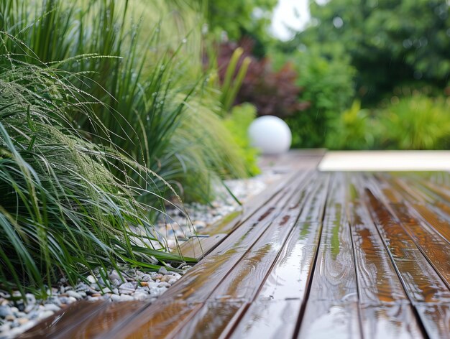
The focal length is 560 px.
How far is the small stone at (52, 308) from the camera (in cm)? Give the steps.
Edge pixels: (44, 305), (60, 309)
Actual span ≈ 4.7 cm
Apparent span = √((60 - 44)² + (309 - 305)²) = 16 px
Distance from the camera = focal length · actual span / apparent span = 560 · 4.7 / 16 = 164.5 cm
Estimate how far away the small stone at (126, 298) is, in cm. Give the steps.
Edge pixels: (120, 298), (134, 298)
Actual span ≈ 4.0 cm
Apparent span = 134 - 120 = 14 px
Distance from the camera = focal length · actual span / apparent span = 560 · 4.0 / 14 = 160.0 cm
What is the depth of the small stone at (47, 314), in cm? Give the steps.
Edge pixels: (39, 317), (52, 311)
Actual span ≈ 3.9 cm
Apparent span = √((52 - 39)² + (317 - 311)²) = 14 px
Distance from the camera = focal length · actual span / apparent span = 560 · 3.9 / 14 = 156.0 cm
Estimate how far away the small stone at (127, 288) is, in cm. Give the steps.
Edge pixels: (118, 288), (136, 288)
Actual span ≈ 5.5 cm
Apparent span = 136 - 118 = 18 px
Distance from the camera = focal length · actual span / apparent span = 560 · 5.5 / 18 = 171.1 cm
